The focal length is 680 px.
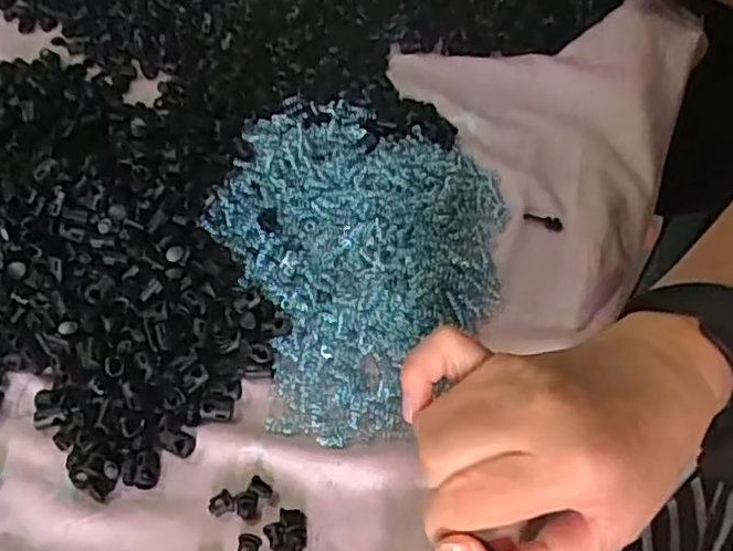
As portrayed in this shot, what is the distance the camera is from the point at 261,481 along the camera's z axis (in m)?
0.389

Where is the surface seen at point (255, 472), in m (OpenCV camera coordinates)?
(-0.065, 0.115, 0.396)

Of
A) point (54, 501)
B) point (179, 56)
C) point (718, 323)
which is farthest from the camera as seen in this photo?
point (179, 56)

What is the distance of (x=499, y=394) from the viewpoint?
28.4cm

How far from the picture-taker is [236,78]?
1.947ft

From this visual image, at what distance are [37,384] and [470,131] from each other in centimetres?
39.7

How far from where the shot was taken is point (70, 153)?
515 mm

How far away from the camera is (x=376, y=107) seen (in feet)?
1.921

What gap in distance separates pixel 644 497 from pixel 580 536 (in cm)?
2.9

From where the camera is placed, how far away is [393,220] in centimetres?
50.8

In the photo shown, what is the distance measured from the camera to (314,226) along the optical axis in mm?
508

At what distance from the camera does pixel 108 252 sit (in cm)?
43.2

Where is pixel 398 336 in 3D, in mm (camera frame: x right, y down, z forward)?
(20, 40, 450)

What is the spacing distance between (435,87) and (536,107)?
92 millimetres

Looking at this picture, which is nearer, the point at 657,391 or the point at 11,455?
the point at 657,391

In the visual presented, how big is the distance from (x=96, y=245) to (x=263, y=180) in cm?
13.8

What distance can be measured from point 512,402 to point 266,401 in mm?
192

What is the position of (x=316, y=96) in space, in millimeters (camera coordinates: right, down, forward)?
(-44, -157, 597)

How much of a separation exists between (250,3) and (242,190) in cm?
24.5

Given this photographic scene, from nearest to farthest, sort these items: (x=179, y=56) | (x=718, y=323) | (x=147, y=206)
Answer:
(x=718, y=323) → (x=147, y=206) → (x=179, y=56)

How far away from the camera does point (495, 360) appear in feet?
0.981

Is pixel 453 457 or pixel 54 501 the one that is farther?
pixel 54 501

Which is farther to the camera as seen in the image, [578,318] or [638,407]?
[578,318]
